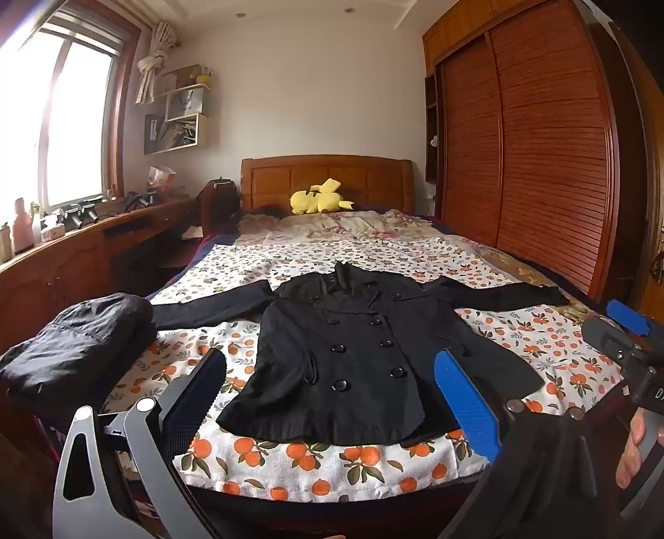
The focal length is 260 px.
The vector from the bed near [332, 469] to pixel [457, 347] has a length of 32.5 centimeters.
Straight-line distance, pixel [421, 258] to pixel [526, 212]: 60.0 centimeters.
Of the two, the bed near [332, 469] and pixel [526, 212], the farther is pixel [526, 212].
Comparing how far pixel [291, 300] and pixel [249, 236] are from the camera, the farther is pixel [249, 236].
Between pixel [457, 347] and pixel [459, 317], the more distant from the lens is pixel [459, 317].
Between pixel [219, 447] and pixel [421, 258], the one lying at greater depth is pixel [421, 258].
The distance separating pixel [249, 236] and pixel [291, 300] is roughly 97.5 centimeters.
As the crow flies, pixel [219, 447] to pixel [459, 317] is 58.0 centimeters.
